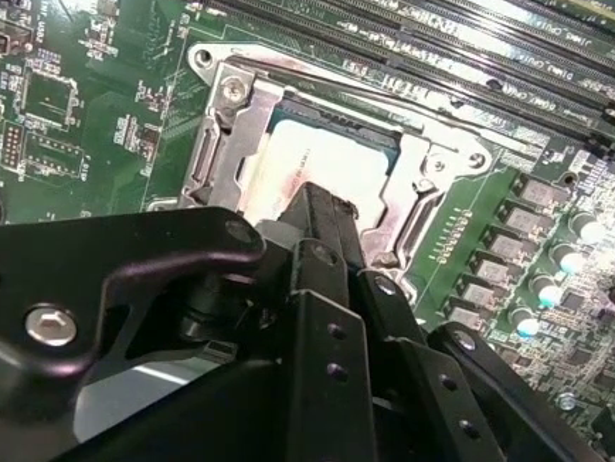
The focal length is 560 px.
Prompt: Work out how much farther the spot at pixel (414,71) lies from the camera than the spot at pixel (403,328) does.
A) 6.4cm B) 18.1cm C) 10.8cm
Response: A)

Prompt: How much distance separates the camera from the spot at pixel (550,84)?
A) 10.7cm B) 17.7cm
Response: B)

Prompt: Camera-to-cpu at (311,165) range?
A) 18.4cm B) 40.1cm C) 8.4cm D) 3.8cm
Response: A)

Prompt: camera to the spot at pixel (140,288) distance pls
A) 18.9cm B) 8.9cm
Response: B)

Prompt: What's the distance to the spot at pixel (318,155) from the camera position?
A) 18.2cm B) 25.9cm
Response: A)

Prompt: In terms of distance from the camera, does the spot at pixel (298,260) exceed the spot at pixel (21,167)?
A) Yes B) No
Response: B)

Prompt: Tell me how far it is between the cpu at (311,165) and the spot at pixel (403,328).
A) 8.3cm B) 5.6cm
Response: A)

